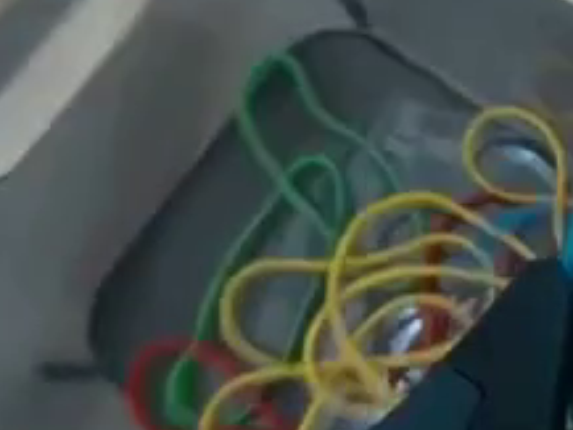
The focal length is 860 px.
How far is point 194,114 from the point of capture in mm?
259

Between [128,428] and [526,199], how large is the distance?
12.1 cm

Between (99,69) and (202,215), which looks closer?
(99,69)

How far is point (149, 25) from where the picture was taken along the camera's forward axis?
0.724 ft

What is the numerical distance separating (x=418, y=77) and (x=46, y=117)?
0.312 ft

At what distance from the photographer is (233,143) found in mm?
257

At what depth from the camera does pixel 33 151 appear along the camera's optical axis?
22.0 cm

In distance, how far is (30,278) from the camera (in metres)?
0.239

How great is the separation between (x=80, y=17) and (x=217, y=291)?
0.080 meters

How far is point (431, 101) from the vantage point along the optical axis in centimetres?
23.7

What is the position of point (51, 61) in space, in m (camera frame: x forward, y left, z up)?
(0.213, 0.052, 0.036)

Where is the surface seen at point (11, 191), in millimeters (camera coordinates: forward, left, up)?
(222, 62, 6)

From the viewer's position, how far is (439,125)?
23.5cm

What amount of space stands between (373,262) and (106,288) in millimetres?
80

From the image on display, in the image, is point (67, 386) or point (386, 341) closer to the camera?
point (386, 341)

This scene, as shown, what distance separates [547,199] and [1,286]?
0.444ft

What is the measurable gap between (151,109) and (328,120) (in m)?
0.047

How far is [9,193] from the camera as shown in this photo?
22.1 cm

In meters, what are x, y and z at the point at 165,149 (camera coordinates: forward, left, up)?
(0.259, 0.033, 0.019)

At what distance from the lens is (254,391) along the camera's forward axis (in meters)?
0.232
